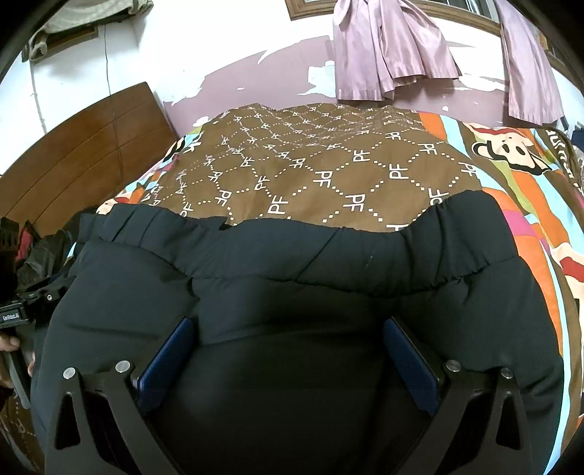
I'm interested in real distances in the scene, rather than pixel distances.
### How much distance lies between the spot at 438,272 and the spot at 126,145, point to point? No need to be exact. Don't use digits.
One hundred thirty-one centimetres

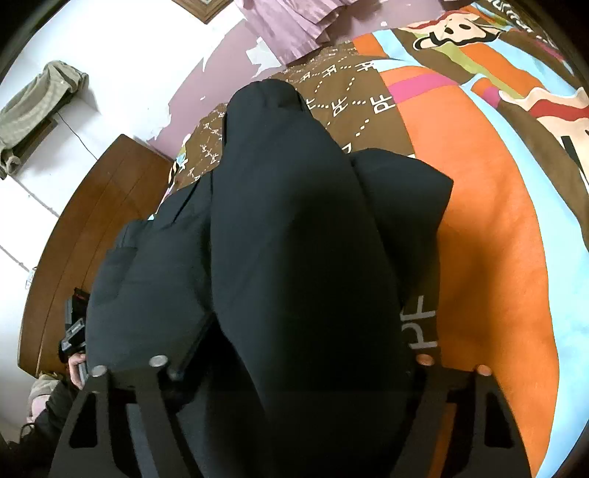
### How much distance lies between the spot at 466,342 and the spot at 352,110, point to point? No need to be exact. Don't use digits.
Twenty-five centimetres

